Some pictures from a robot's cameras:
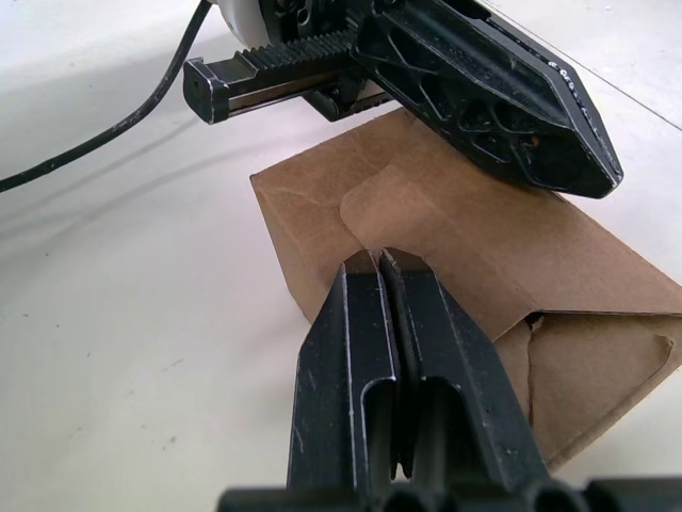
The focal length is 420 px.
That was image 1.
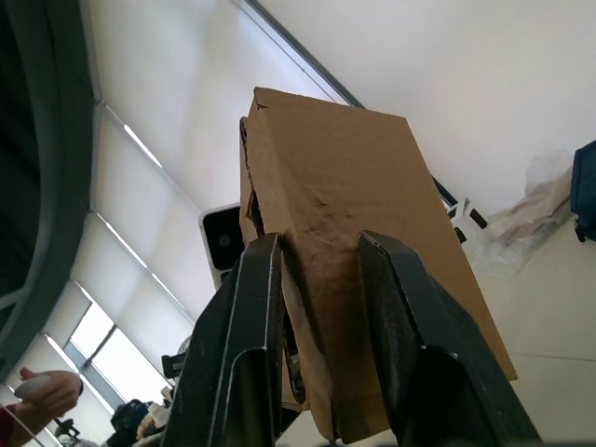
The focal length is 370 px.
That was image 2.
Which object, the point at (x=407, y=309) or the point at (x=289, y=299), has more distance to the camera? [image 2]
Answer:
point at (x=289, y=299)
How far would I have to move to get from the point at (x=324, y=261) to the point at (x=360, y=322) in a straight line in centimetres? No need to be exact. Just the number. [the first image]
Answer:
4
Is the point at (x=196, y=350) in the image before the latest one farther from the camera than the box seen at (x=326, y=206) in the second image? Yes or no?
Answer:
Yes
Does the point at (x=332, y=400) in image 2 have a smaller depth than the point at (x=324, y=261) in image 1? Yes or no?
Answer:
Yes
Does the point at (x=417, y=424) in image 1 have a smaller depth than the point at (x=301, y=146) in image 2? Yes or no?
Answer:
Yes
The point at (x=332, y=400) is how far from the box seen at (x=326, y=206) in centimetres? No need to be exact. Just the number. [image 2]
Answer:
5
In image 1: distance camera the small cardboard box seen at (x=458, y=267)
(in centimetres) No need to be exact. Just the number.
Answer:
10
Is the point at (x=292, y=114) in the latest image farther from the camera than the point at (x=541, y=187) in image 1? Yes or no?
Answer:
Yes
